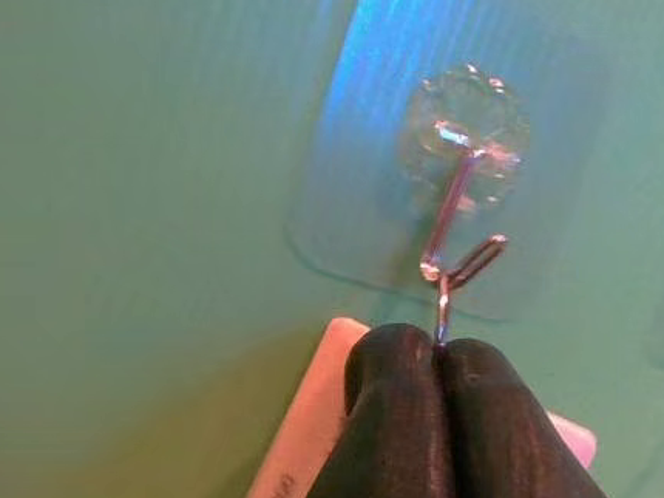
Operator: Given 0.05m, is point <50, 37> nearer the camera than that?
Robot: Nope.
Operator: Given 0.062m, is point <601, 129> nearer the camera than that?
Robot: Nope.
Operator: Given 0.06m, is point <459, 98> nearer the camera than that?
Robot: Nope.
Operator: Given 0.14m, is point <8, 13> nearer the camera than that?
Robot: Yep.
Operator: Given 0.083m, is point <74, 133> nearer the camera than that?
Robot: Nope.
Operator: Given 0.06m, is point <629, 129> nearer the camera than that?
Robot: Nope.
